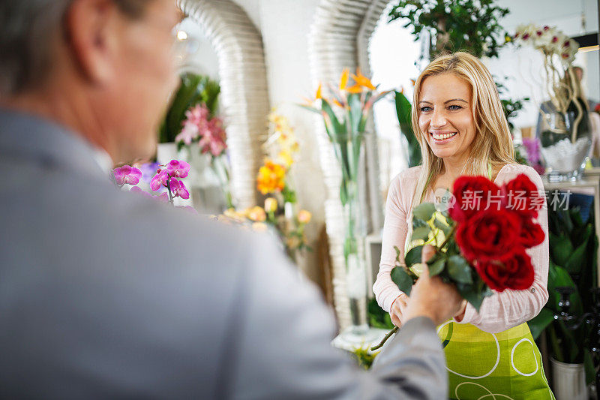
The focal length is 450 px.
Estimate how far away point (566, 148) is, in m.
2.27
